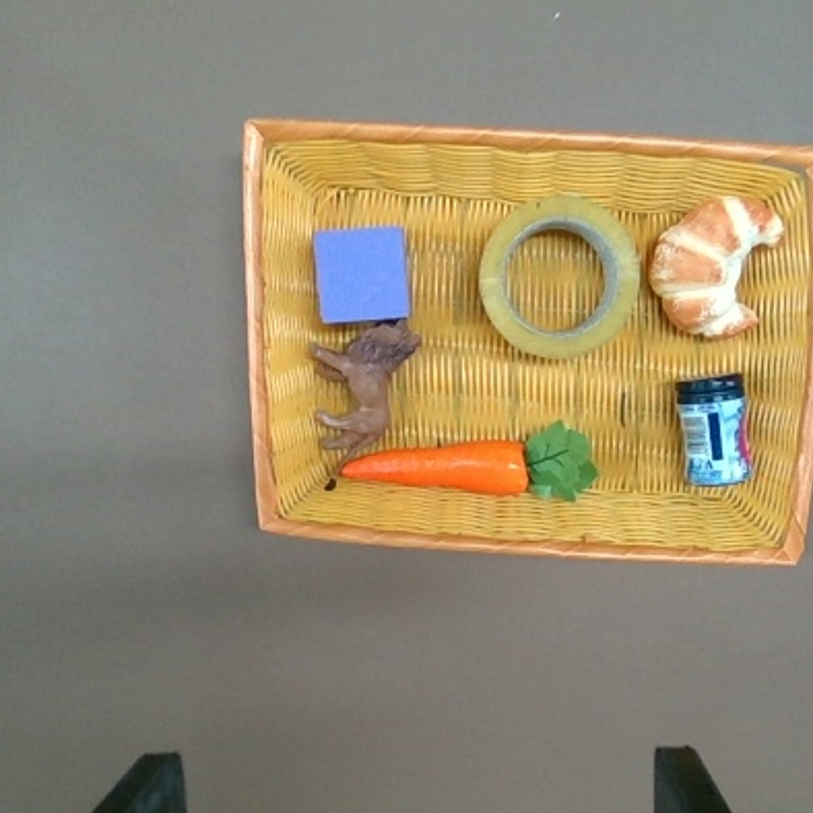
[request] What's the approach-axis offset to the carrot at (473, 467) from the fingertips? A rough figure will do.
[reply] 0.44 m
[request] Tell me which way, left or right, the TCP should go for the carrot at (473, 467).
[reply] right
